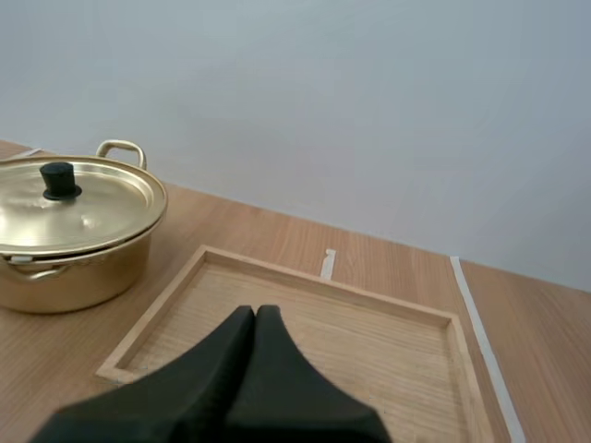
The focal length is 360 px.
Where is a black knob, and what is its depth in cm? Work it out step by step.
Location: (58, 173)
Opposite edges: (58, 162), (63, 200)
Size in the image = √((63 - 58)² + (200 - 162)²) = 38 px
Actual size ≈ 3.0 cm
Distance from the camera = focal length · actual size / size in the image = 360 · 3.0 / 38 = 28.4 cm
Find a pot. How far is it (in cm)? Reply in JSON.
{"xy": [80, 216], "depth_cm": 27.8}
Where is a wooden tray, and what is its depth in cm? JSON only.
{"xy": [392, 353], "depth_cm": 30.3}
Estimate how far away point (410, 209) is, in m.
0.456
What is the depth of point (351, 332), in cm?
31.4
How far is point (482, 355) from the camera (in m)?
0.330
